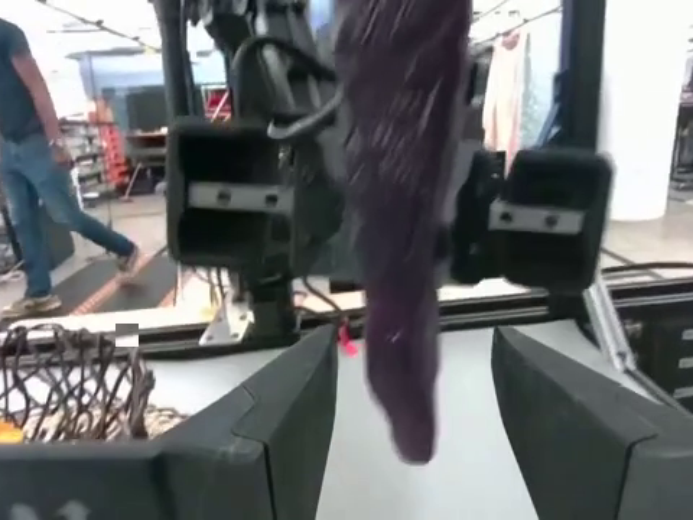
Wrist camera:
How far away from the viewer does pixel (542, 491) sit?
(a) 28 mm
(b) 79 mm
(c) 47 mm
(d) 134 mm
b
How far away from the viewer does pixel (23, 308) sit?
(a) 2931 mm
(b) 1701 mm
a
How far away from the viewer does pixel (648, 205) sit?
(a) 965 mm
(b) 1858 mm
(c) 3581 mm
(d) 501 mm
c
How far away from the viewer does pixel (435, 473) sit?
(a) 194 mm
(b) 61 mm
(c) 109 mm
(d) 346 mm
d
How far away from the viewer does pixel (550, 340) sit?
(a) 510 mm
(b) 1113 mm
a
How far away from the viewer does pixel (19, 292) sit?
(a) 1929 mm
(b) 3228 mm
b
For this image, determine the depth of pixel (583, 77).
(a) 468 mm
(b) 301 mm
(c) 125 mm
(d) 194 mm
a
